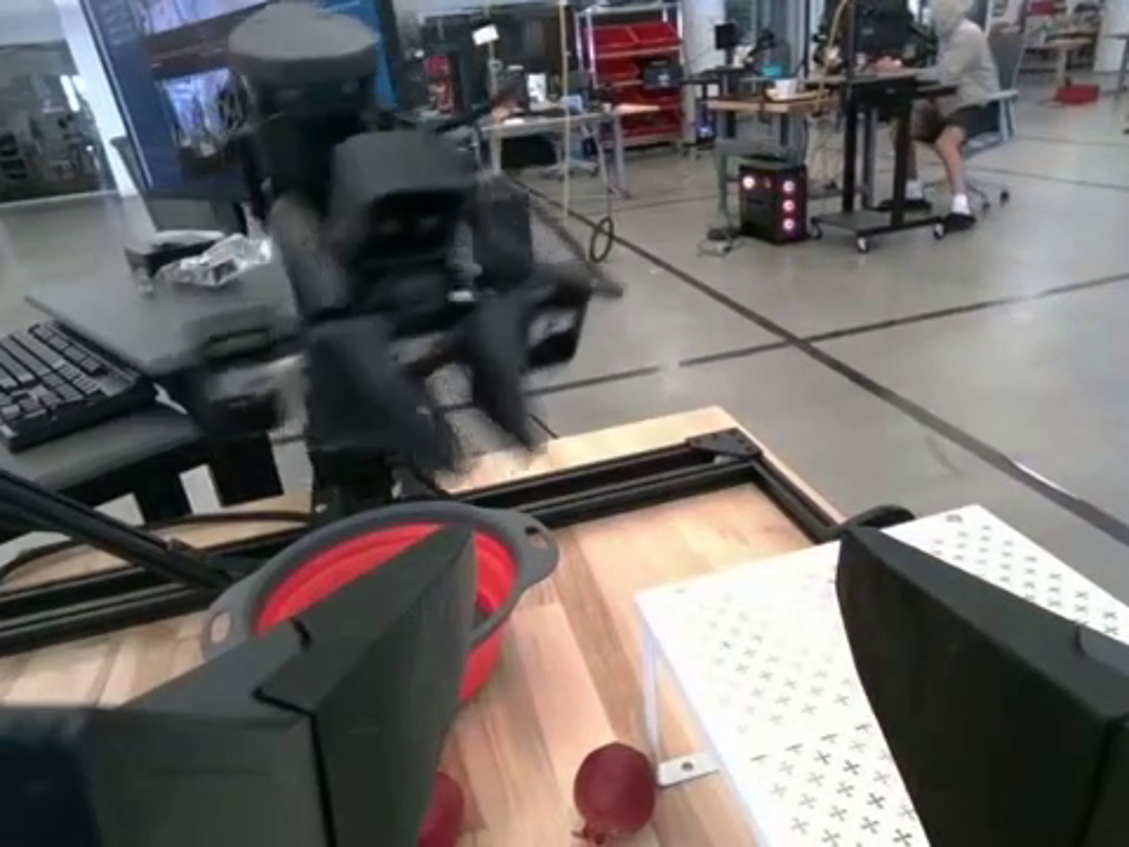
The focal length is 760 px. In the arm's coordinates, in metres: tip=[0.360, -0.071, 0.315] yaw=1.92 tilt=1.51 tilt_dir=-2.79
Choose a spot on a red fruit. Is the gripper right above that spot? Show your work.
Red fruit: at (615, 779)
Where the gripper would land: below the picture
Offset right in the picture ≈ -0.021 m
Offset up in the picture ≈ 0.213 m
Picture right, in the arm's axes = (cos(yaw), sin(yaw)) = (cos(1.92), sin(1.92)) = (-0.342, 0.940)
Picture up, in the arm's axes = (-sin(yaw), cos(yaw)) = (-0.940, -0.342)
Move = offset right × picture right + offset up × picture up = -0.021 × (-0.342, 0.940) + 0.213 × (-0.940, -0.342) = (-0.193, -0.093) m
New position = tip + move = (0.360, -0.071) + (-0.193, -0.093) = (0.167, -0.164) m
Length of the move = √((-0.193)² + (-0.093)²) = 0.214 m
Lined up (within 0.02 m)? 0.214 ≥ 0.02, so no
